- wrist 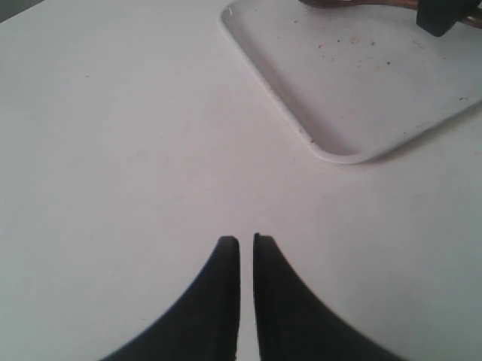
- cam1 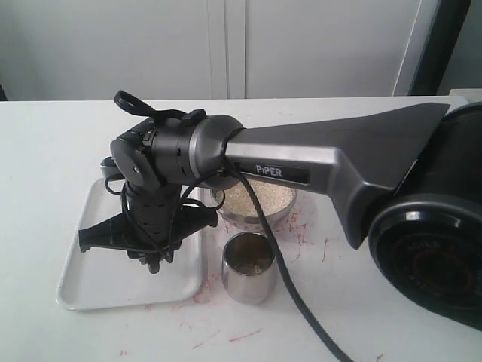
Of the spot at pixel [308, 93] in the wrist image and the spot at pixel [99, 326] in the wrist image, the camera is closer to the spot at pixel [99, 326] in the wrist image.
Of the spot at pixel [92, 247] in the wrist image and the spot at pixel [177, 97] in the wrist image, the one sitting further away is the spot at pixel [177, 97] in the wrist image.
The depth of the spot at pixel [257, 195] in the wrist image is 13 inches.
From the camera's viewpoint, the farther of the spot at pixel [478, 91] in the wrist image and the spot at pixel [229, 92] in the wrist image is the spot at pixel [229, 92] in the wrist image.
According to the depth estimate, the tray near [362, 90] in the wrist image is 14 inches from the camera.
